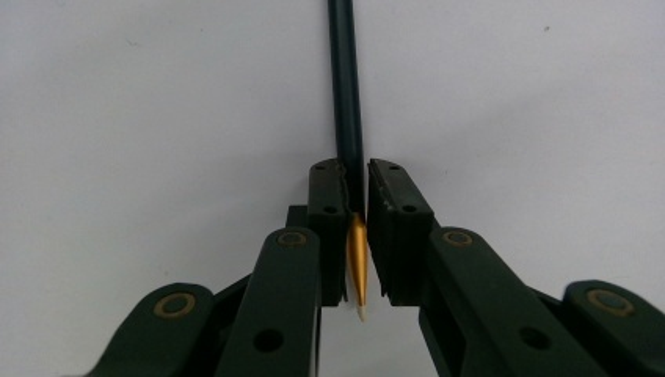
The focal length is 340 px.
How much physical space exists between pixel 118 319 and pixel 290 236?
3.66 inches

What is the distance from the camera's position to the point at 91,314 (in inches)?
4.80

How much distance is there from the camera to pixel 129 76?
0.324 ft

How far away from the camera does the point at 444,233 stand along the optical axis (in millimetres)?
76

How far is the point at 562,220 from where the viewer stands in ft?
0.404

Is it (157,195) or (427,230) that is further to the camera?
(157,195)

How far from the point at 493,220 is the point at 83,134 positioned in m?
0.137

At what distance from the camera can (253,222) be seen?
0.378 feet

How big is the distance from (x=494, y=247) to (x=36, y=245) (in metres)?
0.159

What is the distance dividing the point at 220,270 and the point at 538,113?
0.120 meters

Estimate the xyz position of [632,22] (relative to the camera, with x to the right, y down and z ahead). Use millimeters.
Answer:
(92, -51, 103)

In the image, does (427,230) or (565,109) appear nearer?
(427,230)

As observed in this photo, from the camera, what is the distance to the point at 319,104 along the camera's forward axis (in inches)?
4.12

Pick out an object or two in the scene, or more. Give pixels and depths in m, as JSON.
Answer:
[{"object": "thin dark-green brush", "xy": [345, 79], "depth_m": 0.100}]

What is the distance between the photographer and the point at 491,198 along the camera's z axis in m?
0.118

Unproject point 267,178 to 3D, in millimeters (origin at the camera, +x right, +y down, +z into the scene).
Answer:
(-21, -3, 111)

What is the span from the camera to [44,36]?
0.308 ft
